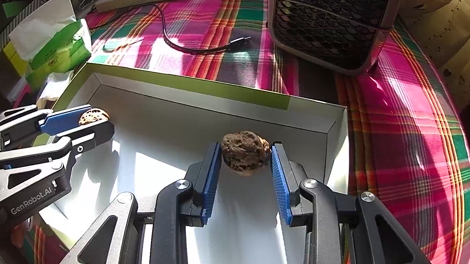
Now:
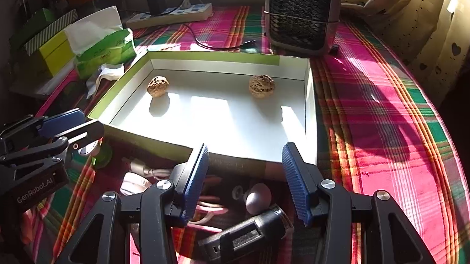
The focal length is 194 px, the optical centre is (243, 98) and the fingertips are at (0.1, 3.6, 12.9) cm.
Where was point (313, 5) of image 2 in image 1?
out of view
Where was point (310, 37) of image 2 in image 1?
[343, 47]
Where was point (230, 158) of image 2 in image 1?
out of view
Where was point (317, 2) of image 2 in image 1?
out of view
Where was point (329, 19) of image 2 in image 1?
[382, 23]
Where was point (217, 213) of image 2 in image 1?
out of view
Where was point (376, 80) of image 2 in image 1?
[423, 125]
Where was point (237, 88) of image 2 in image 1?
[210, 143]
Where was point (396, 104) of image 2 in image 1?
[441, 168]
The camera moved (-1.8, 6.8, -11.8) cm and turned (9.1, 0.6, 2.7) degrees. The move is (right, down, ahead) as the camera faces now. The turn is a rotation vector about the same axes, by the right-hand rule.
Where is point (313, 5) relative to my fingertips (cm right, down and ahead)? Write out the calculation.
Same point in image 1: out of view, so can't triangulate
Estimated depth ≈ 24.0 cm
Right of the camera ≈ 10.0 cm
Down from the camera ≈ -13.3 cm
From the fingertips = (right, down, depth) - fingertips = (10.0, -13.3, 24.0) - (0.1, 3.6, 12.9) = (9.9, -16.9, 11.1) cm
Between the fingers? no
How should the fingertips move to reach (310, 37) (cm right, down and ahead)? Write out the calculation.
Same point in image 1: (343, 47)
Lens distortion: large, but it has little effect on this depth
Without the rotation = (343, 47) rotated by (-9.1, -0.6, -2.7) degrees = (336, 75)
Parallax in y = 75 - 37 = 38 px
Pixels from centre = 75 - 98 = -23 px
Depth = (focal length * move down - pixels from centre * move ahead) / parallax = (194 * 6.8 - (-23) * (-11.8)) / 38 = (1319.2 - 271.4) / 38 = 1047.8 / 38 = 27.6 cm
Right of the camera ≈ 10.4 cm
Down from the camera ≈ -9.6 cm
From the fingertips = (right, down, depth) - fingertips = (10.4, -9.6, 27.6) - (0.1, 3.6, 12.9) = (10.3, -13.2, 14.7) cm
Between the fingers? no
